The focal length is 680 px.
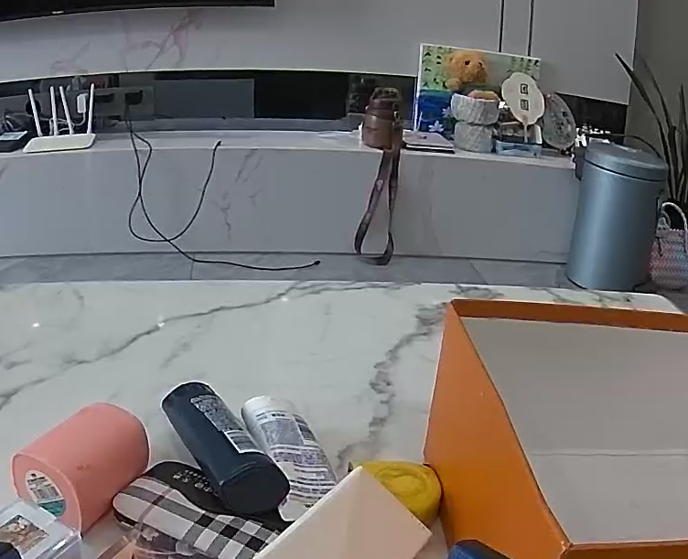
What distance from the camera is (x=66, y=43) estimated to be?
6.059 feet

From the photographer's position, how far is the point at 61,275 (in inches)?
67.45

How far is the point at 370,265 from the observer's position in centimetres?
189.4

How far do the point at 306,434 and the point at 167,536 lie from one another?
4.93 inches

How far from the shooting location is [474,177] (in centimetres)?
192.4

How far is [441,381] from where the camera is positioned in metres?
0.420

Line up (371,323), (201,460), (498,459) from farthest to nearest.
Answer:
(371,323)
(201,460)
(498,459)

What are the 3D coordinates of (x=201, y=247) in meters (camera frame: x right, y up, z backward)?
(-0.394, 0.093, -1.887)

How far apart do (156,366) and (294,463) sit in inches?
7.54

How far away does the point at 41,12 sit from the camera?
1.718 meters

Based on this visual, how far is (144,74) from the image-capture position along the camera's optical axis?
1931mm

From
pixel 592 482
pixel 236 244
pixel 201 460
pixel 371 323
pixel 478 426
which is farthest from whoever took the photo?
pixel 236 244

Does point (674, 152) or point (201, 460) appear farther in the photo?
point (674, 152)

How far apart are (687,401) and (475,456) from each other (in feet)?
0.749

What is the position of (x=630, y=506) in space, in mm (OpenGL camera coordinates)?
(203, -146, -423)

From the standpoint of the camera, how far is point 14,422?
1.489 feet

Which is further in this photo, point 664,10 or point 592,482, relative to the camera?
point 664,10

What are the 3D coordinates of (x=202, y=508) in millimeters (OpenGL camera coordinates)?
(-78, -128, -363)

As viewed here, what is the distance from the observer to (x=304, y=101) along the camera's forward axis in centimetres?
203.8

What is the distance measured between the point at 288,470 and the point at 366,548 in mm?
82

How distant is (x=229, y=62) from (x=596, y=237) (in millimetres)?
1162

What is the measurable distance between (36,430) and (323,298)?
0.325m

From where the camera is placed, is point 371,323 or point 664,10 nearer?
point 371,323
